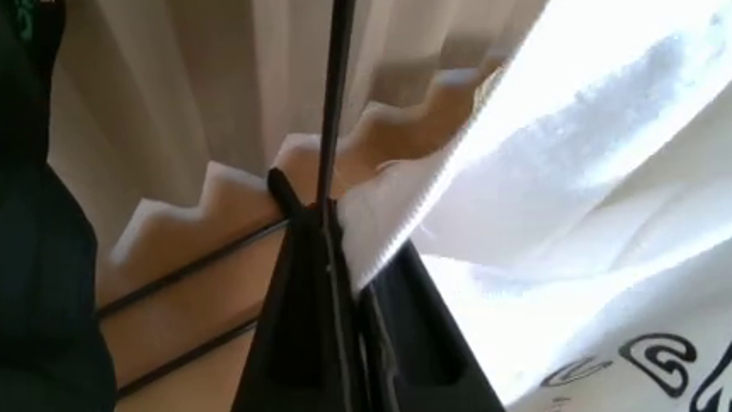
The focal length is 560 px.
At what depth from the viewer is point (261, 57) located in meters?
0.914

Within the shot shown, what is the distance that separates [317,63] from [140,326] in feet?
2.044

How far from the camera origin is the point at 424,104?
4.419 ft

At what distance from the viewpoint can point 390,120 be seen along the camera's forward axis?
1320mm

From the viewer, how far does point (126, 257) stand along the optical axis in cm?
110.8

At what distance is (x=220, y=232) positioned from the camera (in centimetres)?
116.3

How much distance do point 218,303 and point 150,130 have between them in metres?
0.384

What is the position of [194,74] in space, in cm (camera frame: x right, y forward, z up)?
(-28.9, 91.6, 22.2)

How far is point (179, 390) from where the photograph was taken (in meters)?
1.028

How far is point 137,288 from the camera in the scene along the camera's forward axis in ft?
3.554

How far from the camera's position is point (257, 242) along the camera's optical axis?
3.818 feet

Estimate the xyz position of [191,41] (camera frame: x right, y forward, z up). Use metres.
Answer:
(-0.270, 0.841, 0.253)

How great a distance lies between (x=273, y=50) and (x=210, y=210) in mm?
416

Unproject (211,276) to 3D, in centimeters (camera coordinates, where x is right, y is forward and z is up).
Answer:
(-32.3, 111.9, -14.7)

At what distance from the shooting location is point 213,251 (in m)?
1.140
